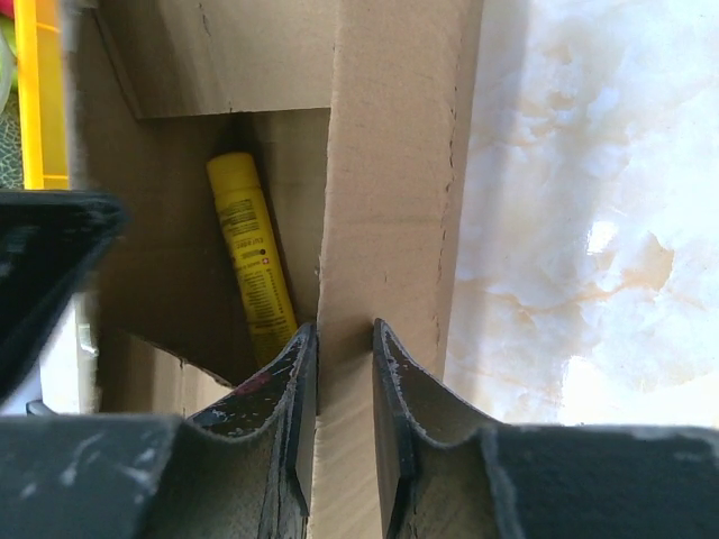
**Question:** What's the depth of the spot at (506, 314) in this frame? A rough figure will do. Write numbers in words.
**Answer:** twenty centimetres

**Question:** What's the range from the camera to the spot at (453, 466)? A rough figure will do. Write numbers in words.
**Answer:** four centimetres

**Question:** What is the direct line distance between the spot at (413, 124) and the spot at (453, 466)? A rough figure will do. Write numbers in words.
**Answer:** thirteen centimetres

